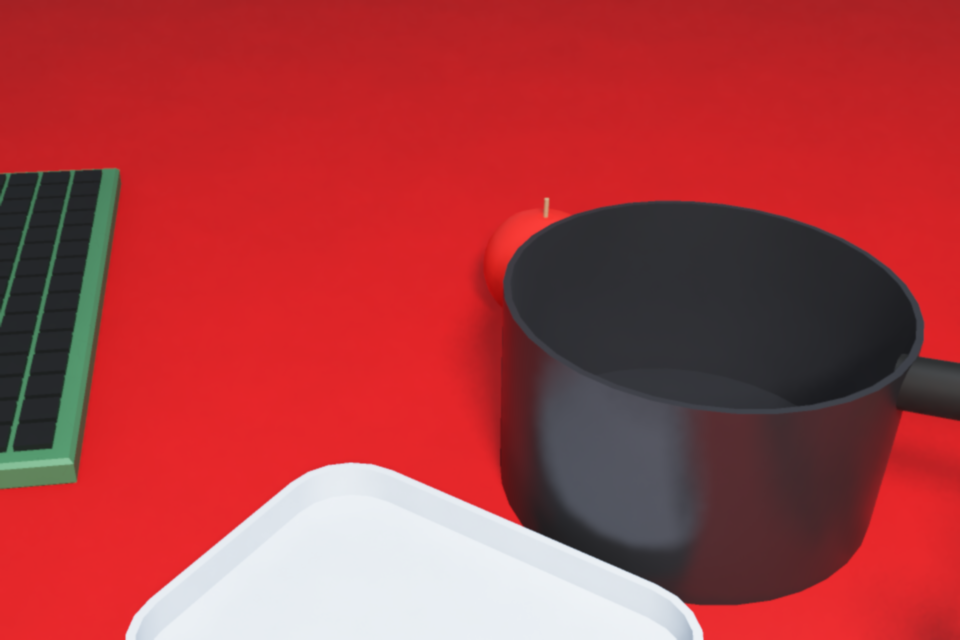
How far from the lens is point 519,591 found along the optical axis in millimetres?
488

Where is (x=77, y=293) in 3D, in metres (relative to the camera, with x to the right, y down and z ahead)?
(-0.209, -0.014, 0.643)

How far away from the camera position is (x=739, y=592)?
485 mm

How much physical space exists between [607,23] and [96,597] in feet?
2.514

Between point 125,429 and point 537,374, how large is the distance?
0.212 meters

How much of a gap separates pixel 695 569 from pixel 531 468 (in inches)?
3.00

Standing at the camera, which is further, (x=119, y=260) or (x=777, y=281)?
(x=119, y=260)

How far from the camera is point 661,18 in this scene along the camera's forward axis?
1.116m

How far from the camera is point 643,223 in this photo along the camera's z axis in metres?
0.581

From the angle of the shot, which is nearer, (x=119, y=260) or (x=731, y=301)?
(x=731, y=301)

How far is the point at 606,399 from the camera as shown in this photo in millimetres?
452

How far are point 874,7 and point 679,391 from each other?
2.302 ft

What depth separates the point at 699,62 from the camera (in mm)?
1020

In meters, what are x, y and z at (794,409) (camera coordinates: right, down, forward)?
(0.112, 0.032, 0.440)

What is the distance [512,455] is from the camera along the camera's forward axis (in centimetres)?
52.0

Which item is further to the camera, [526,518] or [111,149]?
[111,149]

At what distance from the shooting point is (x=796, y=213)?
78.8 cm
